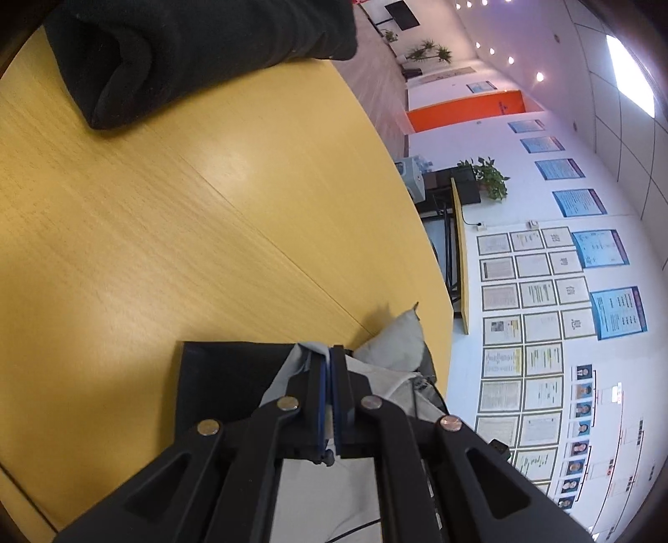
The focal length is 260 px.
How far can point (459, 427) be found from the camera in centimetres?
6.1

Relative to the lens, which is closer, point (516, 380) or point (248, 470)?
point (248, 470)

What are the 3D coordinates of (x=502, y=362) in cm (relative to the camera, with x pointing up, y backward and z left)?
(-56.9, -147.7, -129.3)

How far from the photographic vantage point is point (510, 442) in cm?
114.8

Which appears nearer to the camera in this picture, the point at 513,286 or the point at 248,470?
the point at 248,470

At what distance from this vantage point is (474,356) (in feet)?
5.303

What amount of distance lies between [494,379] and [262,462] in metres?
1.968

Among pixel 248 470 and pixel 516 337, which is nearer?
pixel 248 470

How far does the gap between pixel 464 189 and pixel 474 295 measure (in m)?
1.106

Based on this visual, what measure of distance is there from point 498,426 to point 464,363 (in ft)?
1.852

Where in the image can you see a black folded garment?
(175,54)

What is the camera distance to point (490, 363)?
4.996ft

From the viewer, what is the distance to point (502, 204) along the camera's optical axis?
203.9 cm

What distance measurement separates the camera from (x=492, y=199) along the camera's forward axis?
6.995ft

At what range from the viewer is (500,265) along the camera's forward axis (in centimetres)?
182.5

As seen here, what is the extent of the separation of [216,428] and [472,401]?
193.2 cm

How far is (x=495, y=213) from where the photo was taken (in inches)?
80.89

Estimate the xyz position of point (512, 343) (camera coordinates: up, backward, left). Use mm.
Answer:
(-441, -1498, -1388)
